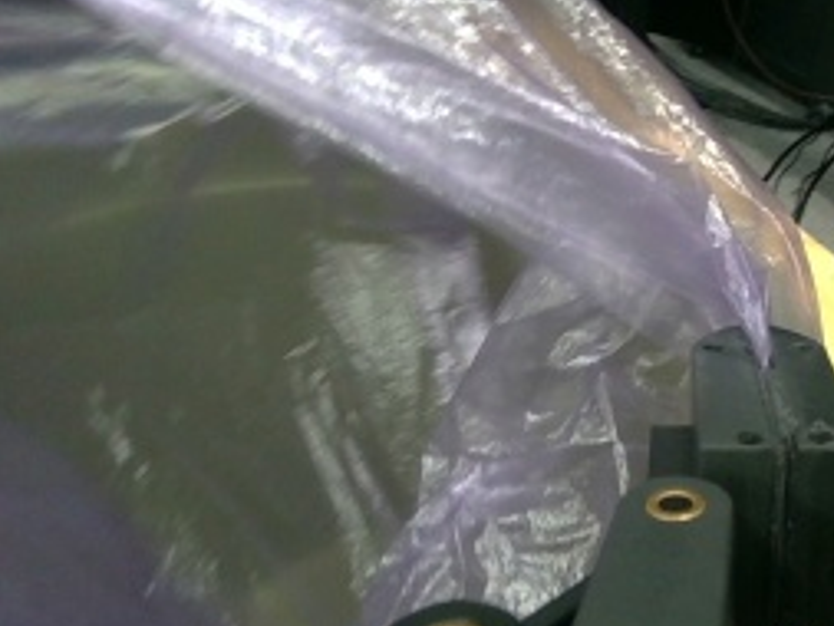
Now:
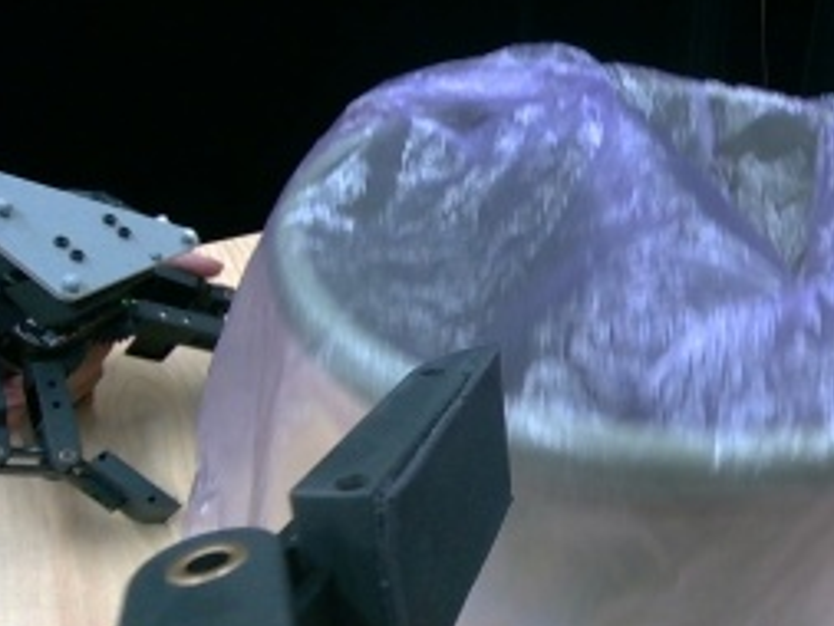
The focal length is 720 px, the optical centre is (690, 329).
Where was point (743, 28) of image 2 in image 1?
out of view
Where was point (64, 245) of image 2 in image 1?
out of view
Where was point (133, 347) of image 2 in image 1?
out of view
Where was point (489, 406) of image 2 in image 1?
on the gripper
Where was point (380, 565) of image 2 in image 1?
on the gripper
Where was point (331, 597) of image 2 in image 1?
on the gripper
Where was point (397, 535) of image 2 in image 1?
on the gripper
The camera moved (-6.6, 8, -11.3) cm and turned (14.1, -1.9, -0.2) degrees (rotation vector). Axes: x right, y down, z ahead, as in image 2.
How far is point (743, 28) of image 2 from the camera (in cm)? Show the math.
Same point in image 1: out of view, so can't triangulate
Estimated depth ≈ 149.1 cm
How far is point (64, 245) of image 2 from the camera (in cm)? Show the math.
Same point in image 1: out of view, so can't triangulate
Estimated depth ≈ 28.9 cm
